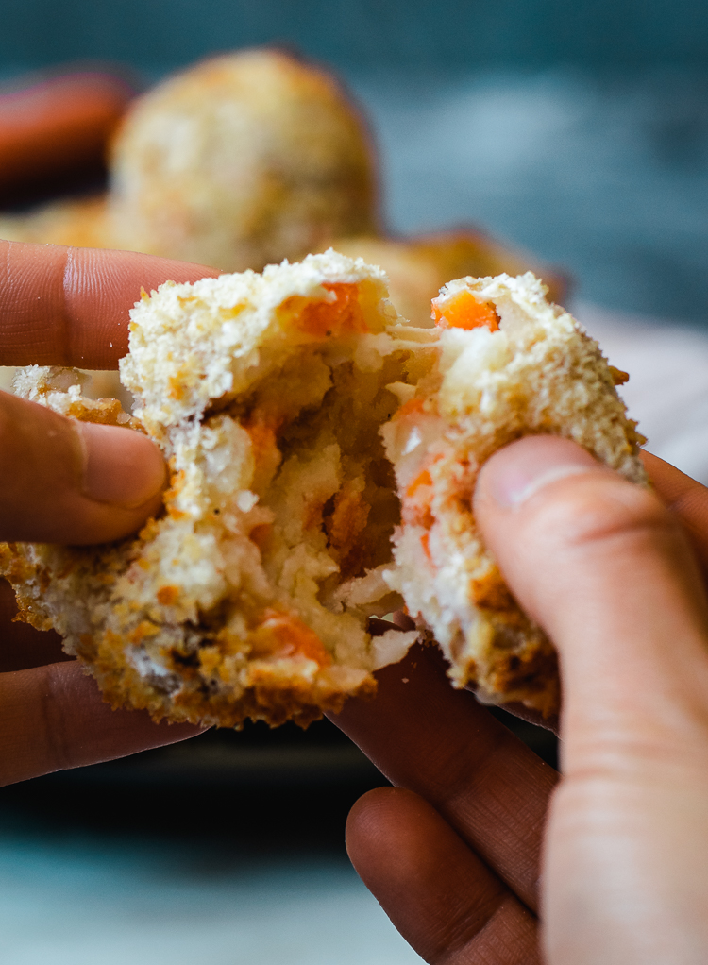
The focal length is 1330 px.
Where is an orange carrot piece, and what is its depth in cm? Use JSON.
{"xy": [334, 313], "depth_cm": 20.5}
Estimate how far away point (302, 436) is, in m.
0.22
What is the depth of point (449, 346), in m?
0.21
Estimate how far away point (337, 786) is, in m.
0.30
